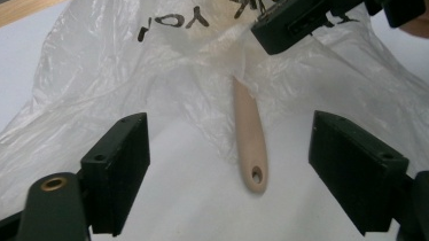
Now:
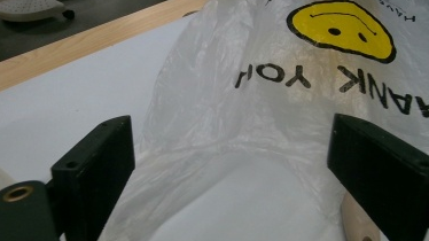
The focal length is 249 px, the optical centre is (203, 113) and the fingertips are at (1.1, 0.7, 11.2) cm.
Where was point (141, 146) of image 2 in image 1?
[32, 108]
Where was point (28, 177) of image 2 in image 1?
out of view
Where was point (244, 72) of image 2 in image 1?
[146, 27]
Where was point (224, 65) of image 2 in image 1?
[121, 18]
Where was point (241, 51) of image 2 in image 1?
[138, 2]
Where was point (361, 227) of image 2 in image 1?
[251, 156]
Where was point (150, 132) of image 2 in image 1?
[43, 93]
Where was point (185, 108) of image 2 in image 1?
[85, 69]
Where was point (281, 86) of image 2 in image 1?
[181, 30]
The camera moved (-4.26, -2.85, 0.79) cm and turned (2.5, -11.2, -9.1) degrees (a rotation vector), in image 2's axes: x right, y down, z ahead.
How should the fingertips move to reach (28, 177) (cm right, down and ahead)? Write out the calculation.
Match in image 1: out of view, so can't triangulate
Depth ≈ 21.6 cm
Right of the camera ≈ -15.4 cm
Down from the camera ≈ 5.6 cm
Offset = (right, down, depth) - fingertips = (-15.4, 5.6, 21.6) - (1.1, 0.7, 11.2) = (-16.5, 4.9, 10.4) cm
Between the fingers? no
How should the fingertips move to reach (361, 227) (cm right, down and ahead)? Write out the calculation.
Match in image 1: (251, 156)
Lens distortion: small
Without the rotation = (251, 156) rotated by (-2.5, 11.2, 9.1) degrees = (296, 182)
Parallax in x = 296 - 361 = -65 px
Pixels from centre = 296 - 203 = 93 px
Depth = (focal length * move right - pixels from centre * move ahead) / parallax = (249 * (-4.26) - 93 * 0.79) / (-65) = (-1060.74 - 73.47) / (-65) = -1134.21 / (-65) = 17.4 cm
Right of the camera ≈ 11.2 cm
Down from the camera ≈ 8.1 cm
Offset = (right, down, depth) - fingertips = (11.2, 8.1, 17.4) - (1.1, 0.7, 11.2) = (10.1, 7.4, 6.2) cm
Between the fingers? no
